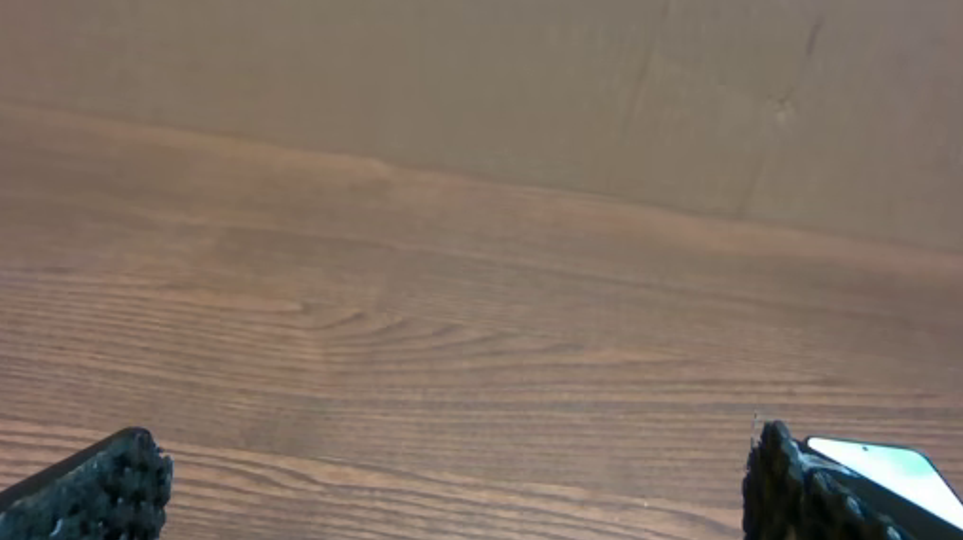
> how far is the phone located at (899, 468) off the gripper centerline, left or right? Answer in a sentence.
Centering the tool tip on the phone located at (899, 468) calls for a sideways translation of 24.7 centimetres to the right.
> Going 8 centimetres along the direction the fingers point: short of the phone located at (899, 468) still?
yes
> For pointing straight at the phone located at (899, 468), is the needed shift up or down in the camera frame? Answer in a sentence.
To be aimed dead at the phone located at (899, 468), I should move in my camera view down.
